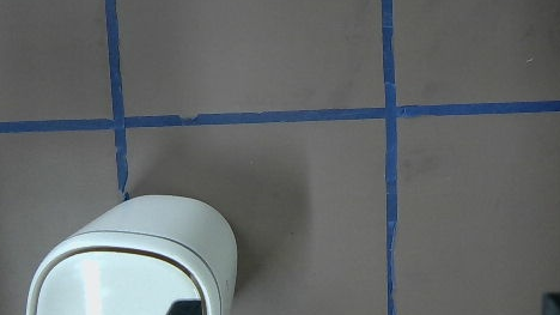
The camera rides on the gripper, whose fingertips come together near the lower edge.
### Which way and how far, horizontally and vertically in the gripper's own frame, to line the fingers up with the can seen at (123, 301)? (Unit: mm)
Move the gripper 155 mm left and 101 mm down.

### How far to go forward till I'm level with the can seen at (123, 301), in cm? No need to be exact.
Roughly 22 cm ahead of the tips.

